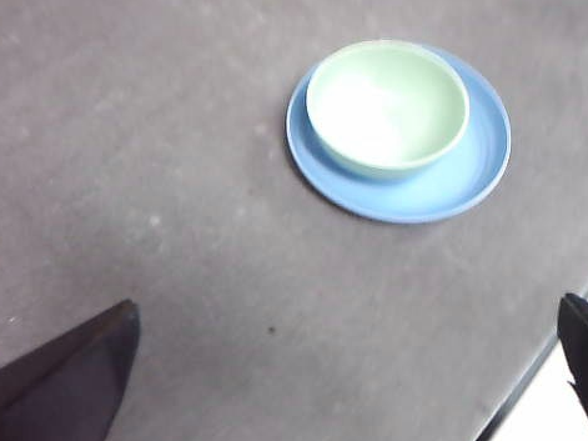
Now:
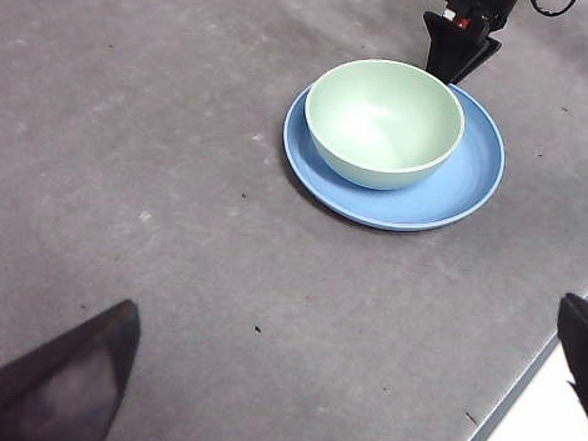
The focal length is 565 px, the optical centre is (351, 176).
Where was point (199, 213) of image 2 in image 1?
[207, 213]
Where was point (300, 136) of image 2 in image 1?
[303, 128]
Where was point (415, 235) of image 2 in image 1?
[422, 226]
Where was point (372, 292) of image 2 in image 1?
[382, 287]
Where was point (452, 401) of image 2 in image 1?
[463, 393]
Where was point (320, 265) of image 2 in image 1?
[329, 262]
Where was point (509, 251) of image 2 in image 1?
[518, 236]
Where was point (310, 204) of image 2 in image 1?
[317, 198]
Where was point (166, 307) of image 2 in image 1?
[182, 313]
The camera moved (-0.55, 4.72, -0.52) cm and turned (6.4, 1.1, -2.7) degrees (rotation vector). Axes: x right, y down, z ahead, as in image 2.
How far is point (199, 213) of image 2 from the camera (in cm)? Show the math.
Same point in image 1: (207, 213)
Lens distortion: small
Corrected for the turn = (207, 213) rotated by (-6.4, -1.1, 2.7) degrees = (190, 270)
Disparity in y = 270 - 213 = 57 px
Pixels from centre = 270 - 176 = 94 px
Depth = (focal length * move down - pixels from centre * move ahead) / disparity = (565 * 4.72 - 94 * (-0.52)) / 57 = (2666.8 - (-48.88)) / 57 = 2715.68 / 57 = 47.6 cm
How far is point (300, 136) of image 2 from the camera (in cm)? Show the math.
Same point in image 1: (303, 128)
Lens distortion: small
Corrected for the turn = (303, 128) rotated by (-6.4, -1.1, 2.7) degrees = (293, 189)
Disparity in y = 189 - 136 = 53 px
Pixels from centre = 189 - 176 = 13 px
Depth = (focal length * move down - pixels from centre * move ahead) / disparity = (565 * 4.72 - 13 * (-0.52)) / 53 = (2666.8 - (-6.76)) / 53 = 2673.56 / 53 = 50.4 cm
